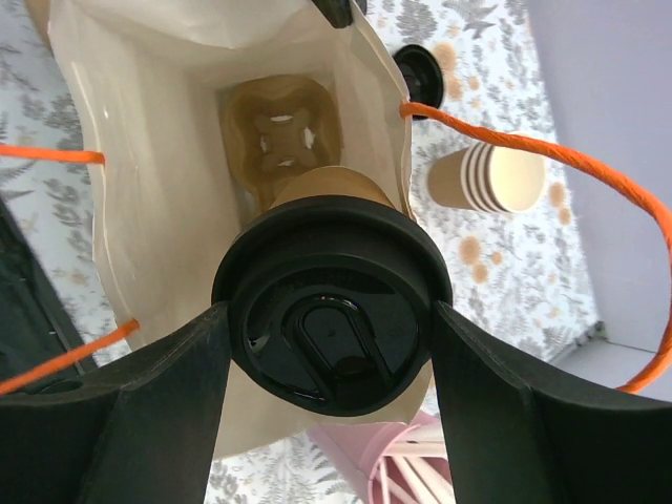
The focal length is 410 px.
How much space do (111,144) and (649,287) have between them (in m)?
0.766

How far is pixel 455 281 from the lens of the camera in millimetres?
582

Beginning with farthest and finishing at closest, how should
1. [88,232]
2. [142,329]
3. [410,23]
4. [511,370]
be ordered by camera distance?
1. [410,23]
2. [88,232]
3. [142,329]
4. [511,370]

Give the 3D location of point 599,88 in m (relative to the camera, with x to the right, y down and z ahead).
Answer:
(0.381, -0.244, 0.592)

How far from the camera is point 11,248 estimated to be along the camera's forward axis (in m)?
0.360

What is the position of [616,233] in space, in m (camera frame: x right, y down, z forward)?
(0.452, -0.037, 0.658)

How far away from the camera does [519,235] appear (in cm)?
63.2

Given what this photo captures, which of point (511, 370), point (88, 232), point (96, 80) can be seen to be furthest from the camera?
point (88, 232)

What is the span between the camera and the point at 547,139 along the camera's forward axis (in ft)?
2.117

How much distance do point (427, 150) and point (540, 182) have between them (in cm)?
14.9

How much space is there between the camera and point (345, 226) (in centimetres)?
13.5

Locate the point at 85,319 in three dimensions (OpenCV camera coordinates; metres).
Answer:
(-0.238, 0.060, 0.388)

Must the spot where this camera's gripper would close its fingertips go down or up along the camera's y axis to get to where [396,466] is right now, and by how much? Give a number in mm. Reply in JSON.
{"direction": "down", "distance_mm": 190}

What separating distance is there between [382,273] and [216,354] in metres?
0.057

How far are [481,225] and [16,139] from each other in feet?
1.798

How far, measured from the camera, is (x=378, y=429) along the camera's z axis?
38.2 cm

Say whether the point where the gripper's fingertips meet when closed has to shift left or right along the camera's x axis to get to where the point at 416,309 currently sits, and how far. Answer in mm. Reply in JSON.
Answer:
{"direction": "right", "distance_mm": 28}

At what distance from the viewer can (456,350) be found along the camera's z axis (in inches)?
4.23

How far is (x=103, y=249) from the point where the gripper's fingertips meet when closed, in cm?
11.5

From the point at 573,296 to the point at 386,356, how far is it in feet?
2.221

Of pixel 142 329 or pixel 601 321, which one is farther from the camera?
pixel 601 321

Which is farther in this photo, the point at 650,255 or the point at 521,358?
the point at 650,255

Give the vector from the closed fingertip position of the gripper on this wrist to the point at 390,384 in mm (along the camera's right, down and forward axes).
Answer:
(21, 28, 2)

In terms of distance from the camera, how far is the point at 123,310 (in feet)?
0.656

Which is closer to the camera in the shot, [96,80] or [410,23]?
[96,80]

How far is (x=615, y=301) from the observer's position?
2.324 feet

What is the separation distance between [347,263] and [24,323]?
1.238 ft
